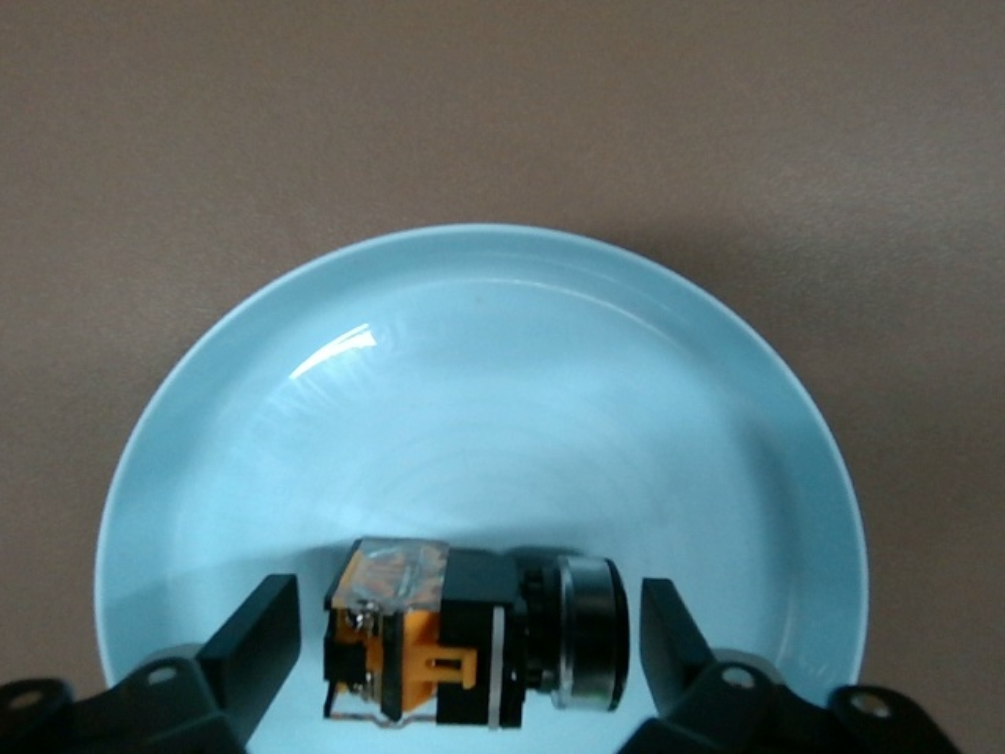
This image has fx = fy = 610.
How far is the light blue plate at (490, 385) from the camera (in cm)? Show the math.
True size ≈ 17.4 cm
Edges: (110, 490), (851, 490)
Apparent size = 851 − 110 = 741 px
Distance from the camera = focal length × true size / apparent size = 610 × 17.4 / 741 = 14.3 cm
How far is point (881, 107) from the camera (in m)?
0.153
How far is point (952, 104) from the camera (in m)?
0.153
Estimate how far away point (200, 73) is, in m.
0.149
